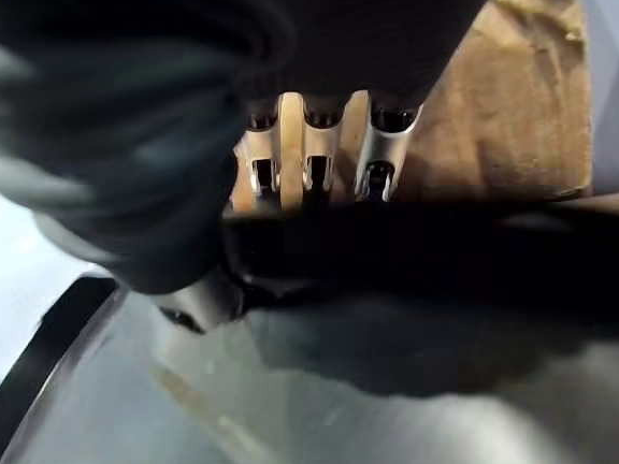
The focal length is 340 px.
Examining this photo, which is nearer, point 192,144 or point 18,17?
point 18,17

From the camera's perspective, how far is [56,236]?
71 millimetres

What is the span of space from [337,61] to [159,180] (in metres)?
0.043

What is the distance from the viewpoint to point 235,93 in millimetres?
66

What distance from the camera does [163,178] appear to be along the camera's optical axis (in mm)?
63

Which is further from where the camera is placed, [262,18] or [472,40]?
[472,40]

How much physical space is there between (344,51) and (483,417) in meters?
0.117

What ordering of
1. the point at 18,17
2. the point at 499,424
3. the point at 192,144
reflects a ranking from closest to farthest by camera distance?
the point at 18,17 < the point at 192,144 < the point at 499,424

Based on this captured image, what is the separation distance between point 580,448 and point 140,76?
153 millimetres

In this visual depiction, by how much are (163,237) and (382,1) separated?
0.204 ft

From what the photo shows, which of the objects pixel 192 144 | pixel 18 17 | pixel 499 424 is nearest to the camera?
pixel 18 17

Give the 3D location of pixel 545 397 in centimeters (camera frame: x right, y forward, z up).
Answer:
(7.8, 11.1, -5.5)

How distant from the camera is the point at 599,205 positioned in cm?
14.1

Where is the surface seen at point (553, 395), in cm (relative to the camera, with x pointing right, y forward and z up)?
(8.1, 11.1, -5.4)

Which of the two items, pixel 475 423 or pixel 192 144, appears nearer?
pixel 192 144

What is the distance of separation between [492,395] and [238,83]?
12.1cm

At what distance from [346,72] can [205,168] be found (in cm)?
3.7

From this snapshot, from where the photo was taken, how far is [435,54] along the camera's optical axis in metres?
0.072

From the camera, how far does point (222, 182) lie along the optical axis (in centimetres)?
8.0

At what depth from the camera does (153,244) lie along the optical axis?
3.02 inches

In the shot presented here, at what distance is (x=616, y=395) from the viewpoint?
10.9 centimetres

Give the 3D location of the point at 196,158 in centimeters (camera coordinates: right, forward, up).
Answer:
(-2.2, 6.5, 1.4)

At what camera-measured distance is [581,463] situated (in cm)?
10.3
